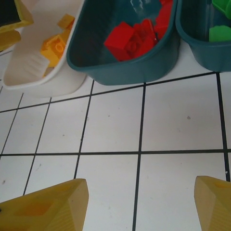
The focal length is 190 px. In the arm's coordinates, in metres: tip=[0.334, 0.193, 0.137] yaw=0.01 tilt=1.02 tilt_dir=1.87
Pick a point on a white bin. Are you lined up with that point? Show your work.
White bin: pixel (40, 81)
Going straight down, the gripper lands at: (193, 203)
Error right in the image ≈ -0.189 m
Error up in the image ≈ 0.172 m
Image right, in the arm's axes = (cos(yaw), sin(yaw)) = (cos(0.01), sin(0.01)) = (1.000, 0.010)
Image up, in the arm's axes = (-sin(yaw), cos(yaw)) = (-0.010, 1.000)
Move = error right × image right + error up × image up = -0.189 × (1.000, 0.010) + 0.172 × (-0.010, 1.000) = (-0.191, 0.170) m
Target = tip + move = (0.334, 0.193) + (-0.191, 0.170) = (0.143, 0.363) m
Distance to move = √((-0.191)² + 0.170²) = 0.256 m
Lined up (within 0.02 m)? 0.256 ≥ 0.02, so no
